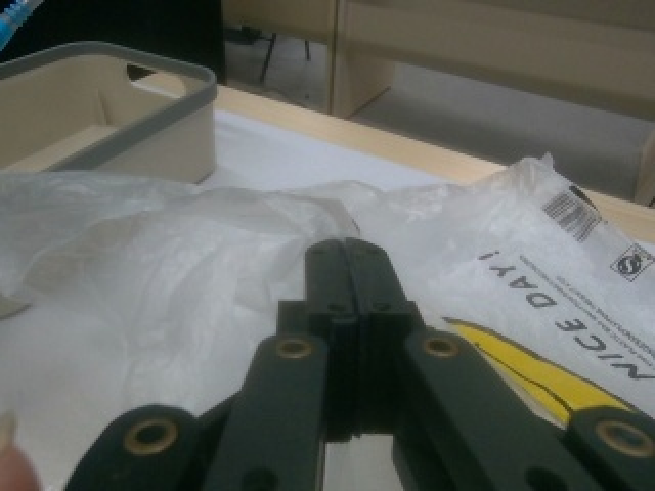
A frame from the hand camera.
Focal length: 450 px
Which is closer to where the photo was taken from, pixel (334,62) or pixel (375,172)?
a: pixel (375,172)
b: pixel (334,62)

a: pixel (375,172)

Find how much deeper pixel (588,78) is than pixel (19,430) in this image.
a: 1.18 m
b: 4.27 m
c: 2.78 m
d: 1.81 m

a: 1.18 m

please estimate depth for pixel (129,103)
a: 0.46 m
b: 0.22 m

a: 0.46 m

